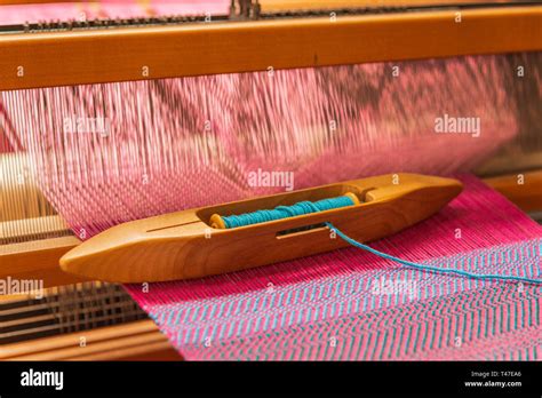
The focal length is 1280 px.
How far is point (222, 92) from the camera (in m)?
0.965
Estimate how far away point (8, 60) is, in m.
0.867
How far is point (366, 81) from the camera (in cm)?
101.7
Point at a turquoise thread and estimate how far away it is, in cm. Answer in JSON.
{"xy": [286, 212], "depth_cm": 91.8}
